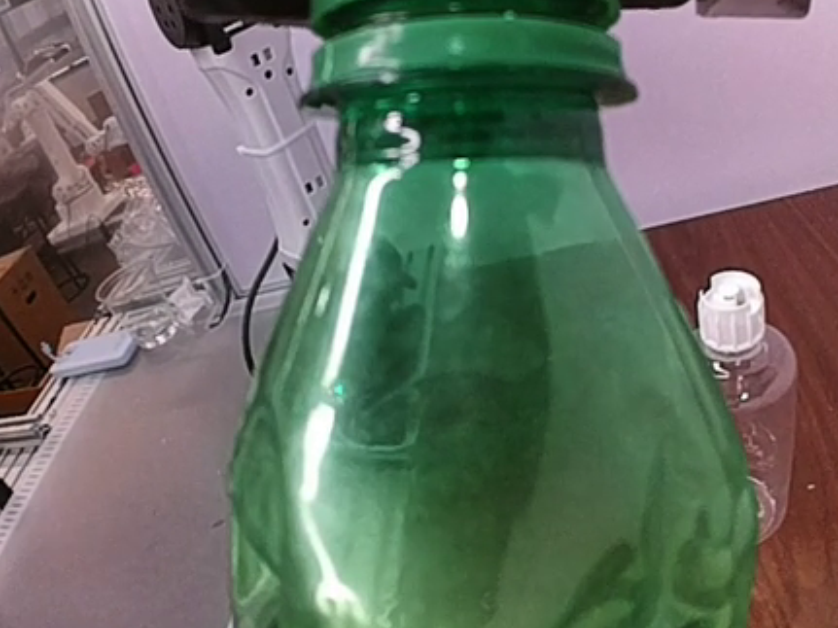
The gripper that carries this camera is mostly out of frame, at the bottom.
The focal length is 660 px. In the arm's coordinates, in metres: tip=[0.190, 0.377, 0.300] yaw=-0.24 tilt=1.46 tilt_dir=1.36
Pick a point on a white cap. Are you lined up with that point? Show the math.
White cap: pixel (730, 304)
Going straight down, the gripper lands at: (471, 623)
Error right in the picture ≈ 0.101 m
Error up in the picture ≈ 0.190 m
Picture right, in the arm's axes = (cos(yaw), sin(yaw)) = (cos(-0.24), sin(-0.24)) = (0.971, -0.238)
Picture up, in the arm's axes = (-sin(yaw), cos(yaw)) = (0.238, 0.971)
Move = error right × picture right + error up × picture up = 0.101 × (0.971, -0.238) + 0.190 × (0.238, 0.971) = (0.143, 0.160) m
New position = tip + move = (0.190, 0.377) + (0.143, 0.160) = (0.333, 0.537) m
Distance to move = √(0.143² + 0.160²) = 0.215 m
Lined up (within 0.02 m)? 0.215 ≥ 0.02, so no
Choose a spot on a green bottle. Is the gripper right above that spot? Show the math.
Green bottle: pixel (496, 535)
Going straight down, the gripper lands at: (471, 623)
Error right in the picture ≈ 0.015 m
Error up in the picture ≈ -0.019 m, after correcting for the viewing angle (in raw pixels, the point is above the landing spot)
Picture right, in the arm's axes = (cos(yaw), sin(yaw)) = (cos(-0.24), sin(-0.24)) = (0.971, -0.238)
Picture up, in the arm's axes = (-sin(yaw), cos(yaw)) = (0.238, 0.971)
Move = error right × picture right + error up × picture up = 0.015 × (0.971, -0.238) + (-0.019) × (0.238, 0.971) = (0.010, -0.022) m
New position = tip + move = (0.190, 0.377) + (0.010, -0.022) = (0.200, 0.355) m
Distance to move = √(0.010² + (-0.022)²) = 0.024 m
Lined up (within 0.02 m)? 0.024 ≥ 0.02, so no
